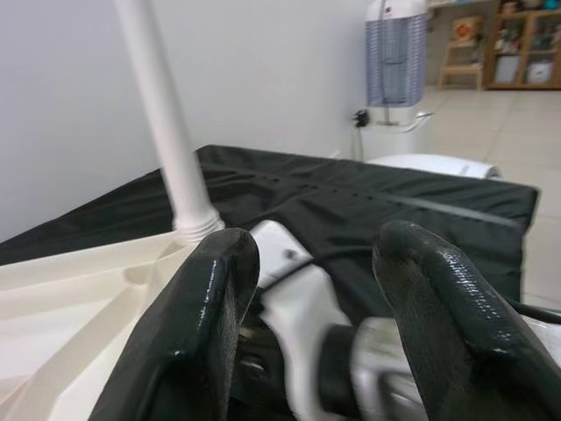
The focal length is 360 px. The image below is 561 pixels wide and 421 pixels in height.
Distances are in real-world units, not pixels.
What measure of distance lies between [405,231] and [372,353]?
4.56 inches

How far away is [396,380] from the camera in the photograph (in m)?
0.174

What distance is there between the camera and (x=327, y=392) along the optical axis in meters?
0.193

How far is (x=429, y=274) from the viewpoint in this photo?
72 millimetres

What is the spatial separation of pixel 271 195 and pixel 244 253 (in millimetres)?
447

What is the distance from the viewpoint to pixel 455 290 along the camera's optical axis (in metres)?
0.065

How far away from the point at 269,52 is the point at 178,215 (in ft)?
1.938

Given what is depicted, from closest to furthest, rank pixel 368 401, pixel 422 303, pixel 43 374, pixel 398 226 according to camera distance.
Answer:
1. pixel 422 303
2. pixel 398 226
3. pixel 368 401
4. pixel 43 374

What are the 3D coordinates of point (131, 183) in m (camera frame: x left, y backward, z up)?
(0.253, -0.607, 0.038)

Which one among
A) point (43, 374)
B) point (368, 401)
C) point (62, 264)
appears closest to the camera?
point (368, 401)

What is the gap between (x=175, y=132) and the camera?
36.9cm

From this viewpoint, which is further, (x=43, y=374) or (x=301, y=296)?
(x=43, y=374)

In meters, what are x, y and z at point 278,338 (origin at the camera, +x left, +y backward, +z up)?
(0.002, -0.192, -0.071)

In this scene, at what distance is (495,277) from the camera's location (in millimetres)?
342

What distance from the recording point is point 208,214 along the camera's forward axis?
0.407m

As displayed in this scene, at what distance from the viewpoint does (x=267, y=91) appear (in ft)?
2.857

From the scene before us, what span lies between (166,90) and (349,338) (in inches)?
11.23

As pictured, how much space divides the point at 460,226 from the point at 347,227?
5.11 inches

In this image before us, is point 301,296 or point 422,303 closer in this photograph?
point 422,303

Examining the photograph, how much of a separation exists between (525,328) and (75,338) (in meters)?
0.333

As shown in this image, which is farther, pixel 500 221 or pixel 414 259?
pixel 500 221

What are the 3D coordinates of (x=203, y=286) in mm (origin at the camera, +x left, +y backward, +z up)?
(14, -67, -15)

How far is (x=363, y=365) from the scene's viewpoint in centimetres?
18.2
